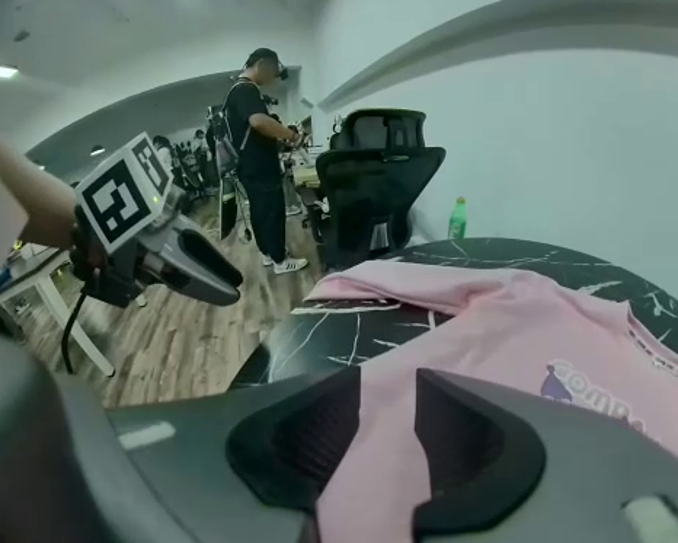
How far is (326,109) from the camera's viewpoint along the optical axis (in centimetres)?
282.1

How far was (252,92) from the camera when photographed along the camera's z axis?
1.149 m

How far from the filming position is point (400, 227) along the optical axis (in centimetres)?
110.2

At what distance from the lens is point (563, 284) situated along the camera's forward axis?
245 mm

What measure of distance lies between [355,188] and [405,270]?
1.986 ft

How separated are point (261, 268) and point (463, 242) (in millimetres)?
1752

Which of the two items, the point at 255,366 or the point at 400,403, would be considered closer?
the point at 400,403

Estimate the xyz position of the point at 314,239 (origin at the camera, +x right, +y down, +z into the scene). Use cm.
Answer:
(-14.9, -19.4, 135.2)

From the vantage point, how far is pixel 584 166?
379 mm

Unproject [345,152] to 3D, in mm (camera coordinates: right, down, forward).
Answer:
(8, -388, 665)

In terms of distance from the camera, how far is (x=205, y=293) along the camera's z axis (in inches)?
9.05

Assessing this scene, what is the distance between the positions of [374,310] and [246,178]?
4.804 feet

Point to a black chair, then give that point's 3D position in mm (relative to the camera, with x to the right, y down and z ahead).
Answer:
(383, 171), at (152, -370, 746)

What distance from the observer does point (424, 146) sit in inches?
28.87

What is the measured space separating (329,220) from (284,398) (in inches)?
40.37

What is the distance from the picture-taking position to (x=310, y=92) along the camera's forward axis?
2.869m

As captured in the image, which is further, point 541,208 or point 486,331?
point 541,208

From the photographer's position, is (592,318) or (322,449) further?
(592,318)
